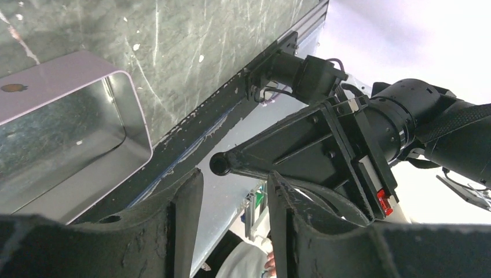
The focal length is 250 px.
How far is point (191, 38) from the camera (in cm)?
31.7
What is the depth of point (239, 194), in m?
0.77
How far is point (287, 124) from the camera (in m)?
0.19
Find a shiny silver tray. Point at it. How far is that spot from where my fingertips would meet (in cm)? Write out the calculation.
Where the fingertips would meet: pixel (234, 170), depth ≈ 14.9 cm
Shiny silver tray: pixel (76, 146), depth ≈ 24.8 cm
Forward = object depth − fingertip depth = 24.8 − 14.9 = 9.9 cm
Right of the fingertips ≈ -16.3 cm
Down from the fingertips ≈ -1.2 cm
Straight-line distance = √(forward² + right² + down²) = √(9.9² + (-16.3)² + (-1.2)²) = 19.1 cm
